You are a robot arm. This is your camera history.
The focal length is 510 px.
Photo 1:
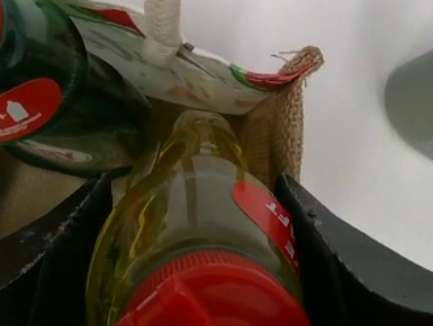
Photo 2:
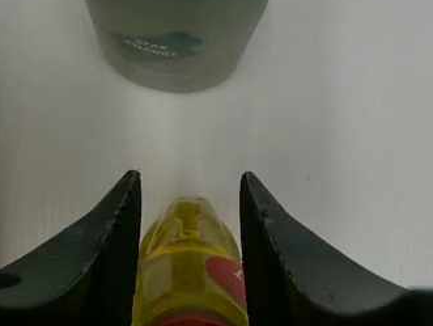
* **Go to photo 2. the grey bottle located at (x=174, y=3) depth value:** 187 mm
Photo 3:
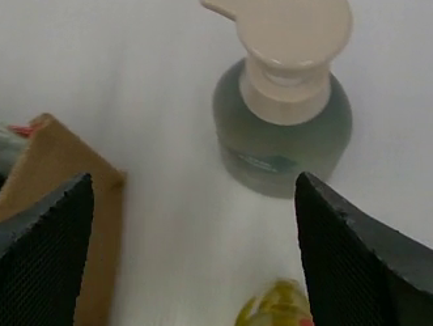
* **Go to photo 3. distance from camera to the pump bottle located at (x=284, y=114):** 256 mm
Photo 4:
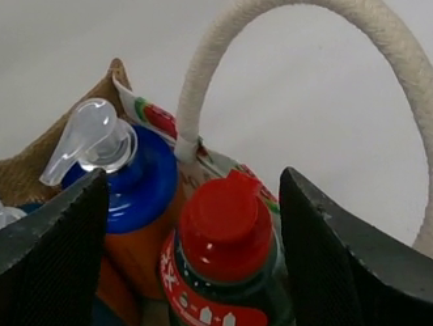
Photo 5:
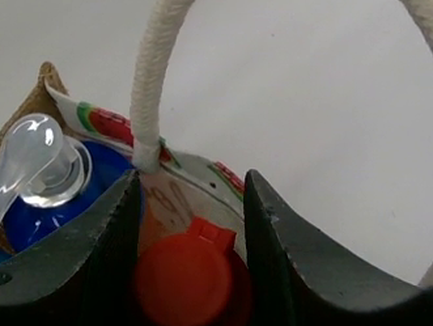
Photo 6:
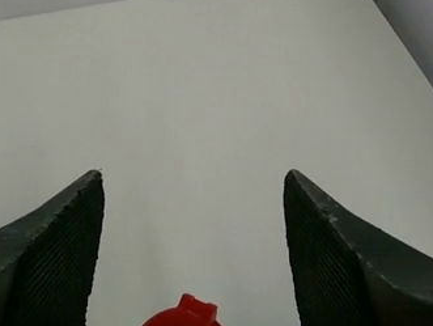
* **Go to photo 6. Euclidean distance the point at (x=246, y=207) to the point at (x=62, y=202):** 285 mm
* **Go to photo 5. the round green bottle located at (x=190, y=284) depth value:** 113 mm
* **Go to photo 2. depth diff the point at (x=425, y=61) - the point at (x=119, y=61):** 59 mm
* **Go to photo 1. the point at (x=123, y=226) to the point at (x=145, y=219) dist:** 6 mm
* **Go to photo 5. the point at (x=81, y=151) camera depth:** 181 mm
